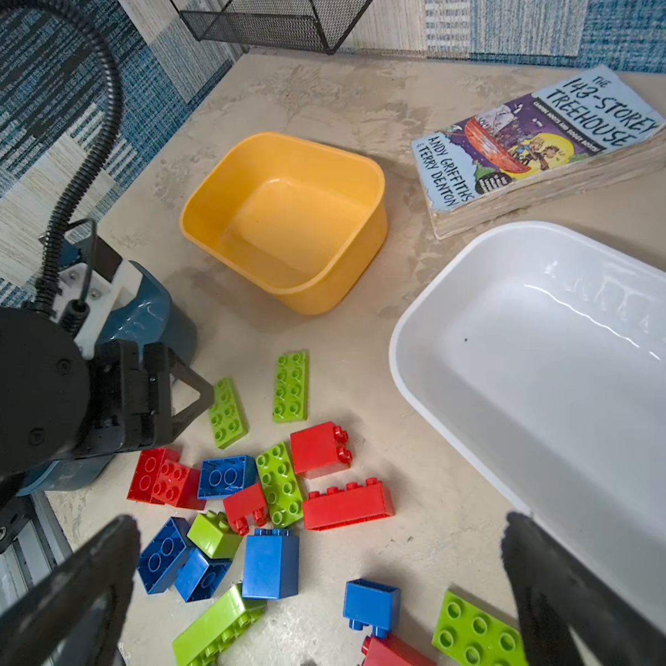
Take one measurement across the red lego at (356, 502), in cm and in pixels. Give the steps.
True size: about 6.9 cm
Edges: (304, 513), (390, 495)
Size in pixels = sqrt((390 - 304)^2 + (513 - 495)^2) = 88 px
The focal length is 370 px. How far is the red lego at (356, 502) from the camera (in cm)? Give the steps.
Depth = focal length * true size / size in pixels = 370 * 6.9 / 88 = 29.0 cm
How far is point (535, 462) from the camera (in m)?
0.28
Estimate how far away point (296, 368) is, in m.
0.38
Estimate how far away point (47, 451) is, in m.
0.17
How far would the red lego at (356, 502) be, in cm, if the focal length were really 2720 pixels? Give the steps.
Depth = focal length * true size / size in pixels = 2720 * 6.9 / 88 = 213.3 cm
